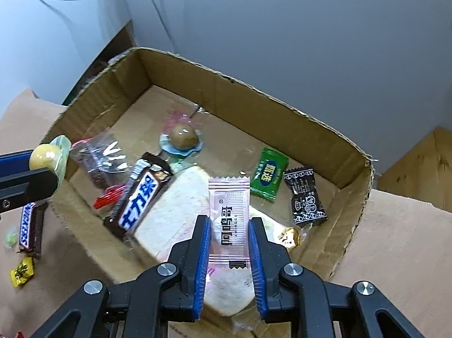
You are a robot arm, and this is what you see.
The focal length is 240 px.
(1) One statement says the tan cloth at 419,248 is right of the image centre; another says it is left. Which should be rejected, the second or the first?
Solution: the second
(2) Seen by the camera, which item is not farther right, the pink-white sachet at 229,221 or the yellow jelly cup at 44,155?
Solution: the yellow jelly cup
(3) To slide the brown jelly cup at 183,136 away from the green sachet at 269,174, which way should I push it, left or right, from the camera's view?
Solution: left
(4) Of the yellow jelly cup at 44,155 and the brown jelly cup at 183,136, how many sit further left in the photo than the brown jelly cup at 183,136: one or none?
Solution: one
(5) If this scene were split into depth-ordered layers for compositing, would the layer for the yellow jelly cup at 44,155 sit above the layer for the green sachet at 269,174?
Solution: yes
